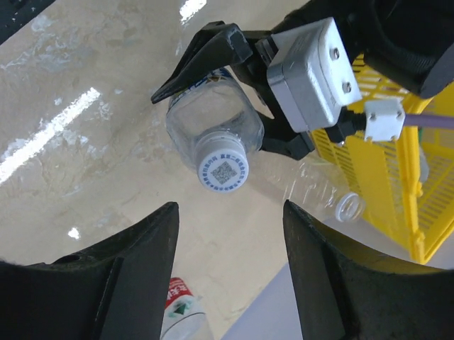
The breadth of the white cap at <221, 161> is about 2.9 cm.
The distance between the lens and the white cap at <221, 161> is 15.7 cm.
